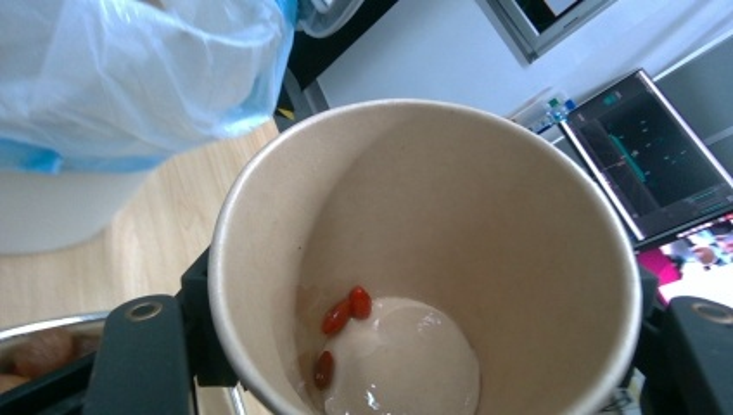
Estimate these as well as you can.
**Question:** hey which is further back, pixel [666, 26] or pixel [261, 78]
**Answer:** Pixel [666, 26]

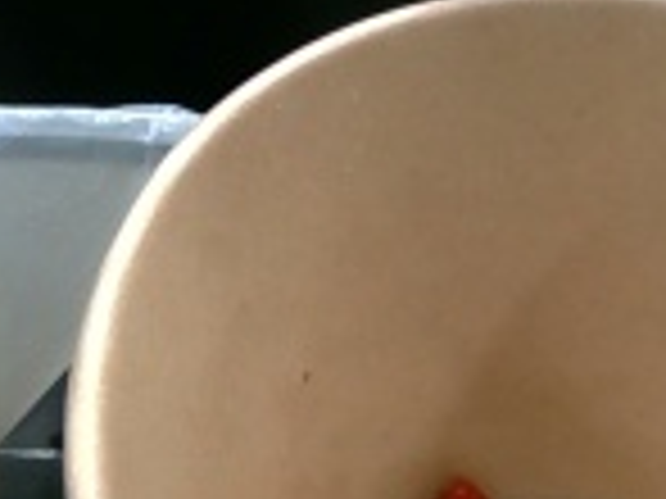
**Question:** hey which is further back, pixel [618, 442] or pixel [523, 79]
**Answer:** Pixel [618, 442]

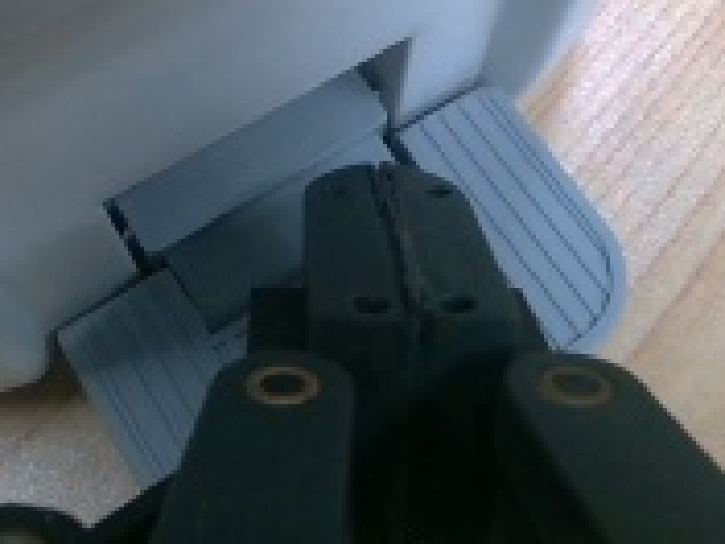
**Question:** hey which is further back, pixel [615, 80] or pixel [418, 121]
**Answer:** Pixel [615, 80]

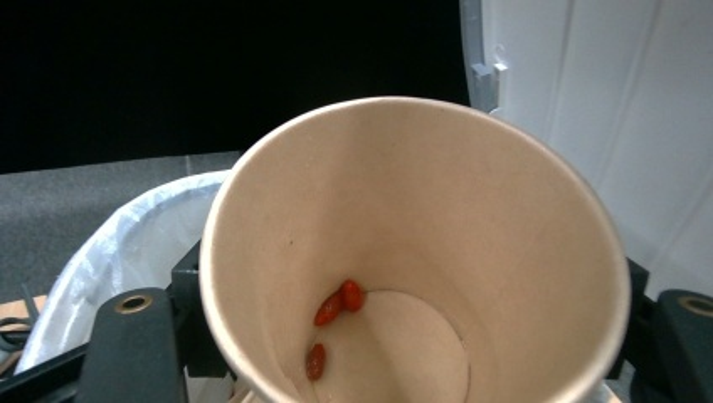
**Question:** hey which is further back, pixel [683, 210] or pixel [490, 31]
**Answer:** Pixel [490, 31]

